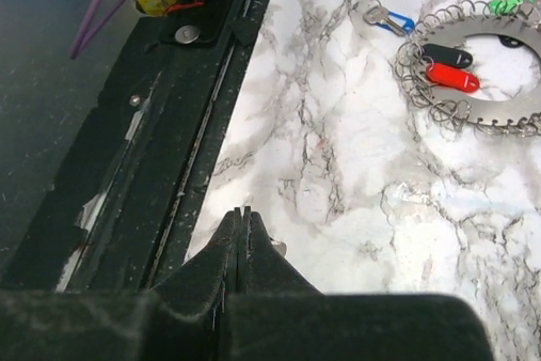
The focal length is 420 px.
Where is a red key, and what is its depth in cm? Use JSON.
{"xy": [444, 75], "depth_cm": 37.9}
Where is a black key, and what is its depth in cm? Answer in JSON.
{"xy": [461, 59], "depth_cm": 38.6}
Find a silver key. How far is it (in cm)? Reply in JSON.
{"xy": [378, 15], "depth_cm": 44.5}
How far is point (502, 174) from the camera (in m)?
0.33
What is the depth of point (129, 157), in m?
0.40
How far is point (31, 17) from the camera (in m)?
0.56
